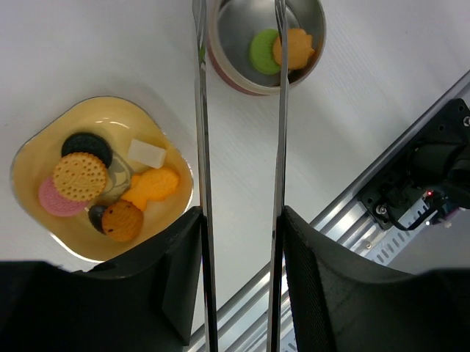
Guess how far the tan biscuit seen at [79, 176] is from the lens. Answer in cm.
27.3 centimeters.
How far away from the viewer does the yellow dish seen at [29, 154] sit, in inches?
10.1 inches.
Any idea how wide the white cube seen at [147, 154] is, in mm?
21 millimeters.
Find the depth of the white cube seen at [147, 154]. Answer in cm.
28.8 centimeters.
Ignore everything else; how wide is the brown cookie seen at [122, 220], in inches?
1.7 inches.
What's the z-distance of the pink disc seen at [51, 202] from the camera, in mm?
275 millimeters.
